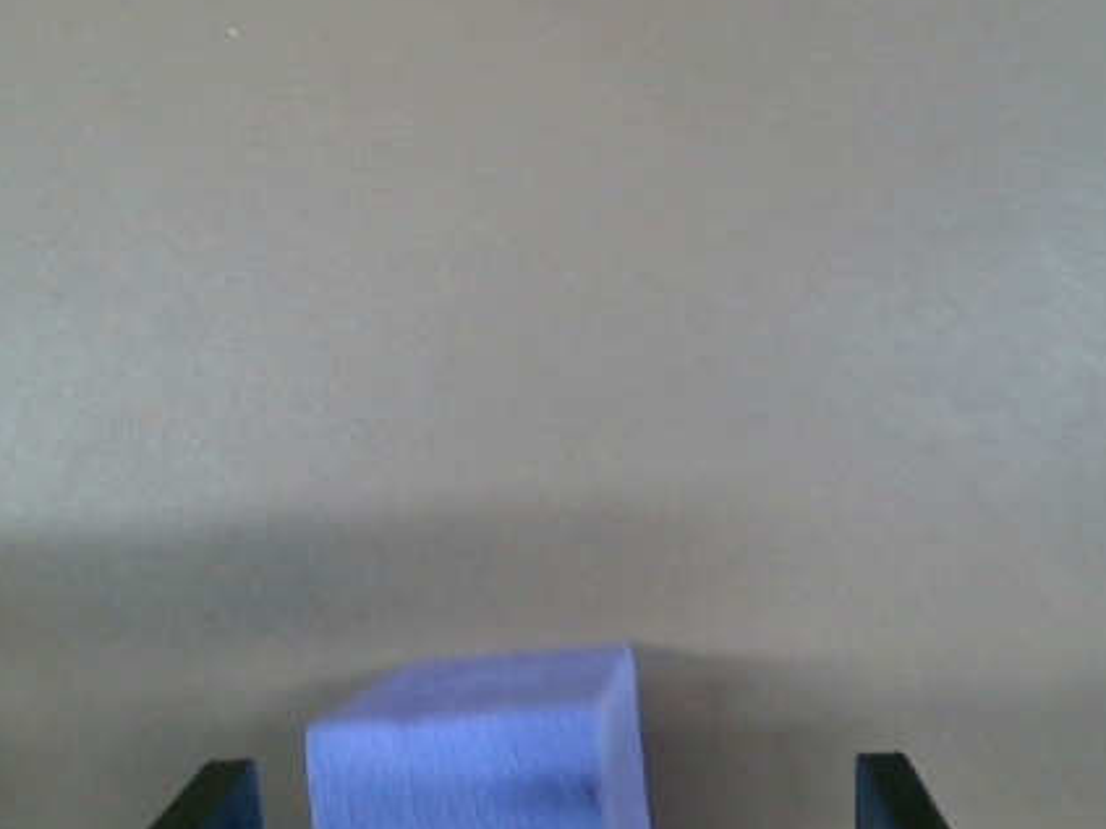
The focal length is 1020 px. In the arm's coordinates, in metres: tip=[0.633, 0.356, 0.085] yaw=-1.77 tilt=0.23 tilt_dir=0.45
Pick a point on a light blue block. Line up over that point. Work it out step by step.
Light blue block: pixel (479, 783)
Going straight down, the gripper lands at: (586, 733)
Offset right in the picture: about -0.020 m
Offset up in the picture: about -0.009 m
Picture right, in the arm's axes = (cos(yaw), sin(yaw)) = (cos(-1.77), sin(-1.77)) = (-0.198, -0.980)
Picture up, in the arm's axes = (-sin(yaw), cos(yaw)) = (0.980, -0.198)
Move = offset right * picture right + offset up * picture up = -0.020 * (-0.198, -0.980) + (-0.009) * (0.980, -0.198) = (-0.005, 0.021) m
Goal = tip + move = (0.633, 0.356) + (-0.005, 0.021) = (0.628, 0.377) m
Length of the move = sqrt((-0.005)^2 + 0.021^2) = 0.022 m
Lined up already (within 0.02 m)? 0.022 >= 0.02, so no
